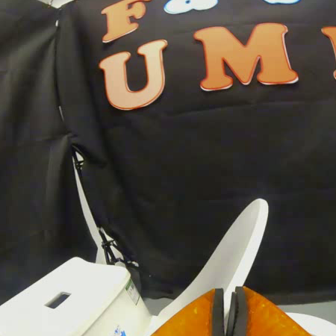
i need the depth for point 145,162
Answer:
4ft
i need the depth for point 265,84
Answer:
3ft
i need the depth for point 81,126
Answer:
4ft
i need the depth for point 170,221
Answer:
4ft
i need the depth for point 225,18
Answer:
3ft
